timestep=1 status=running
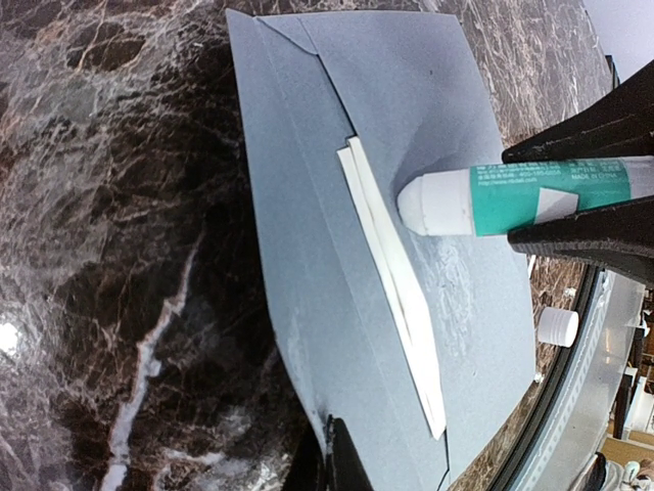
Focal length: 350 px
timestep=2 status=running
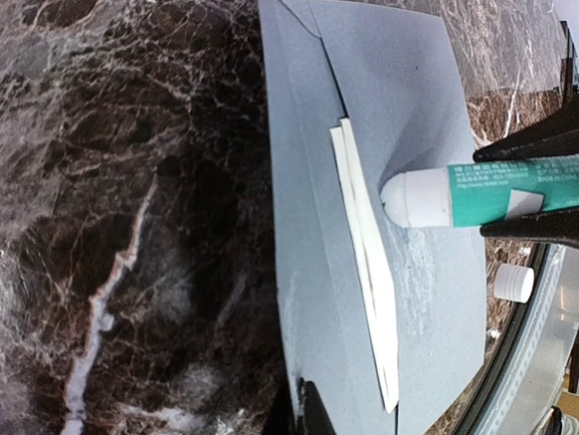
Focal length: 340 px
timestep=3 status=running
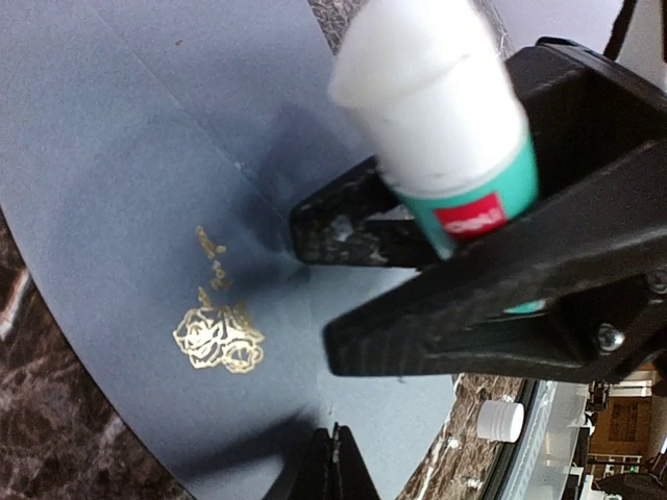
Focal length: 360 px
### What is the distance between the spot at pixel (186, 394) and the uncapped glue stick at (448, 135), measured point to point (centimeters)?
7.1cm.

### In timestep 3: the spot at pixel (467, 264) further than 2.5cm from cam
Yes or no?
Yes.

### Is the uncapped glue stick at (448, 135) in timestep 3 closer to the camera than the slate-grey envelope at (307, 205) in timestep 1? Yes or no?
Yes.

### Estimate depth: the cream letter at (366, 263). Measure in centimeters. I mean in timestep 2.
11.8cm.

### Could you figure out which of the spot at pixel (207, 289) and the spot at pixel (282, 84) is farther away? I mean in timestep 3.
The spot at pixel (282, 84).

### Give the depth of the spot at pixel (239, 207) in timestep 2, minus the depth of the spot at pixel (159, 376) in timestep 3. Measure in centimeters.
2.6cm.

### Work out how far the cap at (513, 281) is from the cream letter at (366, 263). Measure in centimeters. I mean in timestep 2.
13.6cm.

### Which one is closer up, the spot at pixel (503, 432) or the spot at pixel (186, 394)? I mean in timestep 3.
The spot at pixel (186, 394).

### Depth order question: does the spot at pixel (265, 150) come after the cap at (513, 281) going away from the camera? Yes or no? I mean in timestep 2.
No.

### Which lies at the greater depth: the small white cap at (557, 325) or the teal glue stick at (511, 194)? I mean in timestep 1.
The small white cap.

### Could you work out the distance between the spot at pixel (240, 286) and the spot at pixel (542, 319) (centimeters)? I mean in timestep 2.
34.7cm.

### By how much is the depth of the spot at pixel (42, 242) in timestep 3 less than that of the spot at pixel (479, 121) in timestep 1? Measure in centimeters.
8.3cm.

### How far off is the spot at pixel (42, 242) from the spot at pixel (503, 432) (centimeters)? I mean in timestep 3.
21.4cm.

